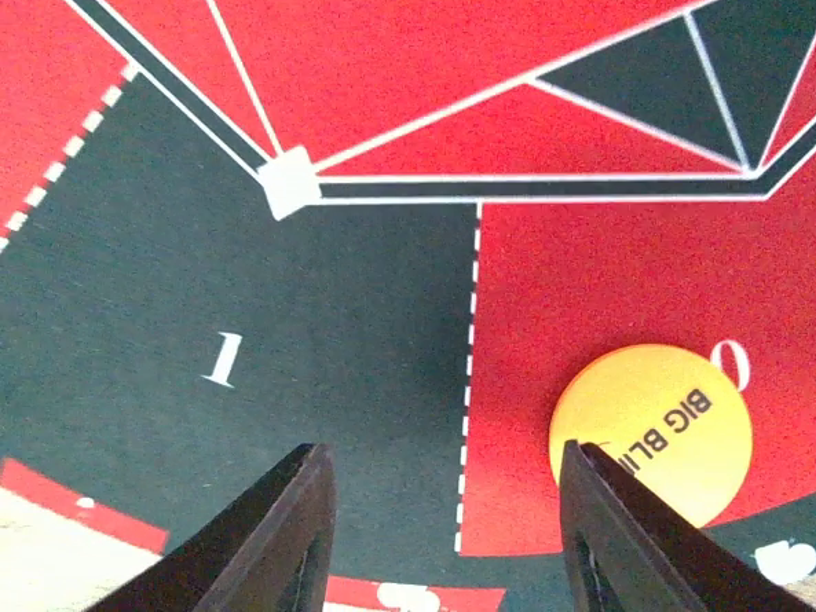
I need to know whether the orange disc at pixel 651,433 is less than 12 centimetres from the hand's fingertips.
Yes
